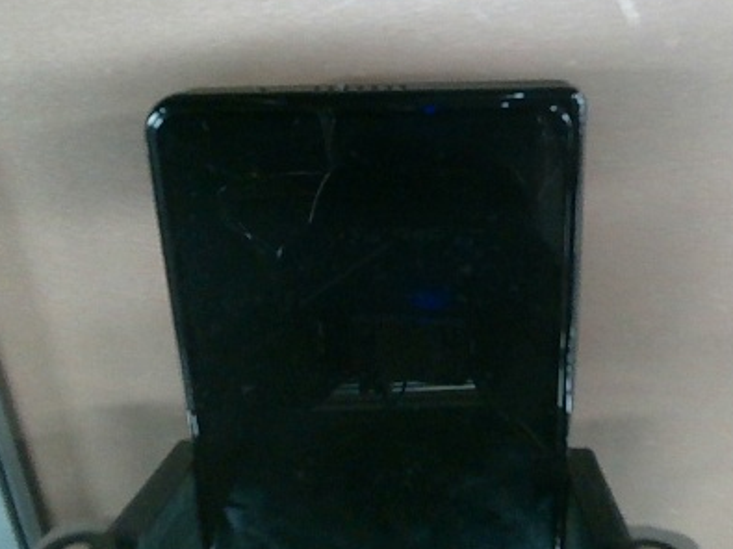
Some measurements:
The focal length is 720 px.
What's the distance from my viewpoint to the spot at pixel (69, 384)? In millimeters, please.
172
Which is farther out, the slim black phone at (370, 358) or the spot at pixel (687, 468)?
spot at pixel (687, 468)
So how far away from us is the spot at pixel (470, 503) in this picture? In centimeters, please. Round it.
14
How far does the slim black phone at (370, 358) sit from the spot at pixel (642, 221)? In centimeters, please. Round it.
7
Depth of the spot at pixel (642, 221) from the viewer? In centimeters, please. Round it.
15
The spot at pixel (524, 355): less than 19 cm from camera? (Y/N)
Y
